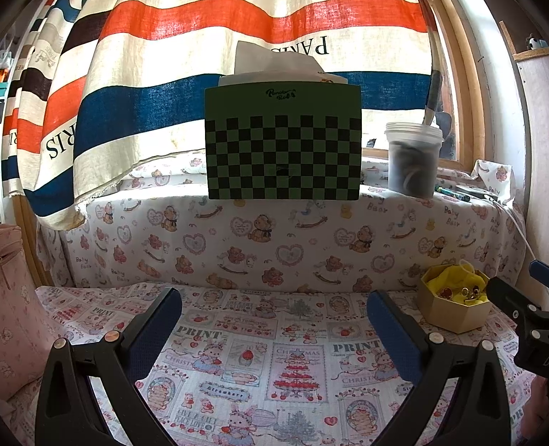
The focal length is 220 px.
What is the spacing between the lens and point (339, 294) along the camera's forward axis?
0.30m

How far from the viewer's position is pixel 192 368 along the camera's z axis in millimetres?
167

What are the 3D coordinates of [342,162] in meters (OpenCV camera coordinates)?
(0.073, -0.066, 0.225)

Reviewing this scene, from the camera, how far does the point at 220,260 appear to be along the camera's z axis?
29.8 cm

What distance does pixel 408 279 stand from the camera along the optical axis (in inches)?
11.23

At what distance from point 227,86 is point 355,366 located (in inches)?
12.71

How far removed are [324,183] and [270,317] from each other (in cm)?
17.2

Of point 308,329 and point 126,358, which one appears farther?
point 308,329

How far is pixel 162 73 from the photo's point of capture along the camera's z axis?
218 mm

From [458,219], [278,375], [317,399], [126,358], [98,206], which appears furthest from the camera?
[98,206]

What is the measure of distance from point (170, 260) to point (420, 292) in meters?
0.37

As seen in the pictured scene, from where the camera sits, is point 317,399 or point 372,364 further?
point 372,364

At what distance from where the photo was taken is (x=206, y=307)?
0.26 m

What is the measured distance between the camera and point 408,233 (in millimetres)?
267

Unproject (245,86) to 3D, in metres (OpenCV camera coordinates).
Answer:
(-0.031, -0.147, 0.204)

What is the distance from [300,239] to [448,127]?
0.49m

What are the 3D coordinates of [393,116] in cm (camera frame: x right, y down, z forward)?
(19.0, -17.0, 28.4)

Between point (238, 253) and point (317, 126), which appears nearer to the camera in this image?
point (317, 126)

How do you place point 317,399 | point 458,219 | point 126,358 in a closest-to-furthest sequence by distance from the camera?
point 126,358 < point 317,399 < point 458,219

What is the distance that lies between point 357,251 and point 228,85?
0.26m

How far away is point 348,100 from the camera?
0.658 ft

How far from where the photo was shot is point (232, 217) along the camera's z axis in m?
0.28

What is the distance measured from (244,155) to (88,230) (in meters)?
0.36
